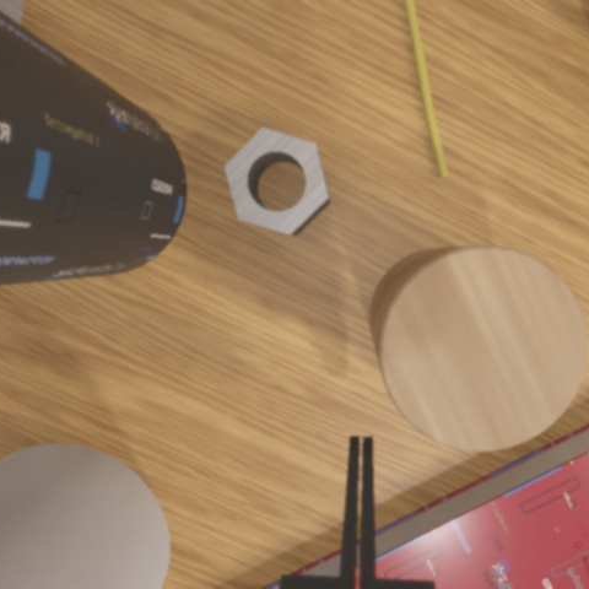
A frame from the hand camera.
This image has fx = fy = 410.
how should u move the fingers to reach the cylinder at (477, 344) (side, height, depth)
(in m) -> Measured from the fingertips in the gripper frame, the cylinder at (477, 344) lies 0.030 meters to the right, 0.044 meters up and 0.013 meters back.
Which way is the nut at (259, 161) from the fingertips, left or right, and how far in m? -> With respect to the gripper tips, the lateral displacement of the nut at (259, 161) is 0.036 meters to the left.
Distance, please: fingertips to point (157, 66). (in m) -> Straight-line range from the fingertips to point (157, 66): 0.158 meters.
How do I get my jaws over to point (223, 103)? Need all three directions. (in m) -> Using the gripper's own axes, the move from the fingertips to point (223, 103) is 0.053 meters to the left, 0.114 meters up and 0.053 meters forward.
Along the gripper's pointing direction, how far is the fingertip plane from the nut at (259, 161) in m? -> The fingertips would come level with the nut at (259, 161) after a forward move of 0.037 meters.
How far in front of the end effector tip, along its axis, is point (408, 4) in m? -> Measured along the approach axis, the fingertips are short of point (408, 4) by 0.057 meters.
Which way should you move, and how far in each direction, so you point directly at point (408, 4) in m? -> Depth aside, aligning with point (408, 4) needs a move of 0.016 meters to the right and 0.147 meters up.
